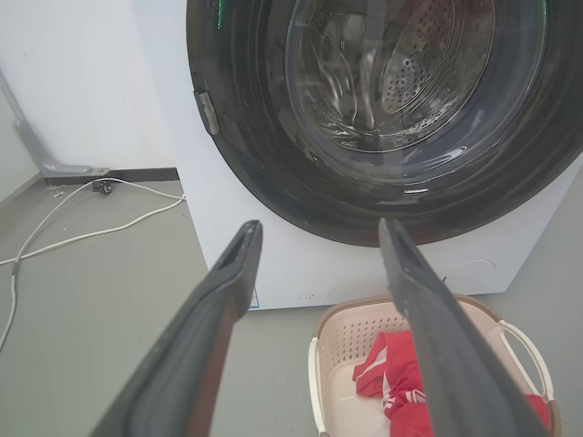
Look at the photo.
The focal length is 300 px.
does the spot at (520, 290) sit closer to the lens than the spot at (486, 236) does
No.
the depth at the spot at (405, 51)? Use centimeters. A rough figure will do.
Approx. 36 centimeters.
How far is the spot at (500, 206) from me, looking through this camera? Use centimeters. A rough figure will do.
Approx. 40 centimeters.
Looking at this photo, what's the depth of the spot at (246, 252)? Use centimeters. A rough figure will do.
Approx. 9 centimeters.
